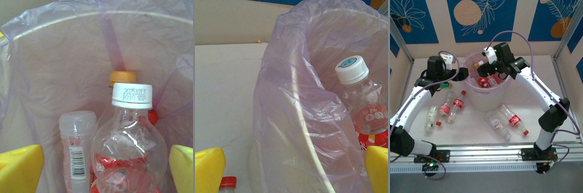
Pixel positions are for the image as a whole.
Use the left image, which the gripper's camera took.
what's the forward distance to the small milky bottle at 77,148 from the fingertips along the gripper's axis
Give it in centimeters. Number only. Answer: 9.4
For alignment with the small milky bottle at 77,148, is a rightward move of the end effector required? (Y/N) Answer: N
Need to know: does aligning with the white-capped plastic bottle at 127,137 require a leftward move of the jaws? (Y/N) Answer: N
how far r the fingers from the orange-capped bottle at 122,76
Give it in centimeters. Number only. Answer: 9.9
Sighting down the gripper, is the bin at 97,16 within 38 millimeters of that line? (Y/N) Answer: N
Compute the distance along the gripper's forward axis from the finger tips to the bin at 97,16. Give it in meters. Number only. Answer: 0.081
